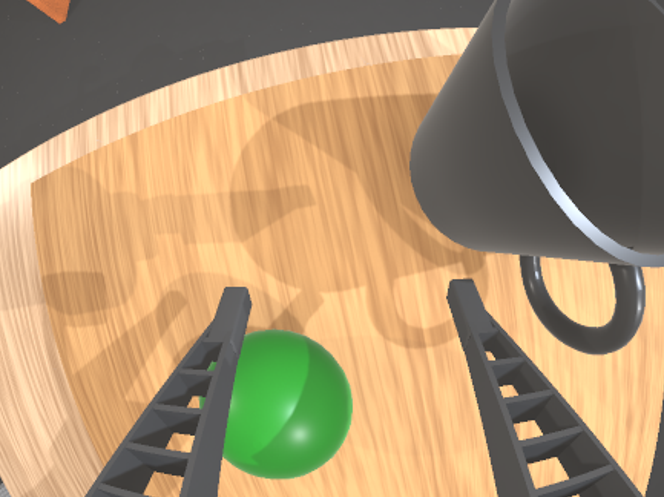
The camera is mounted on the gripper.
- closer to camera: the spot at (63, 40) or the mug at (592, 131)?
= mug at (592, 131)
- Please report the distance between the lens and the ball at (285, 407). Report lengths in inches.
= 4.4
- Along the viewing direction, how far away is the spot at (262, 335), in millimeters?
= 137
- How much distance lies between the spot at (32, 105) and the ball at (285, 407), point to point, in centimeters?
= 176.1
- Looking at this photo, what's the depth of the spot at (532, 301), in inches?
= 5.3
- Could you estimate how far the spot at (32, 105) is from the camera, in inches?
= 42.5
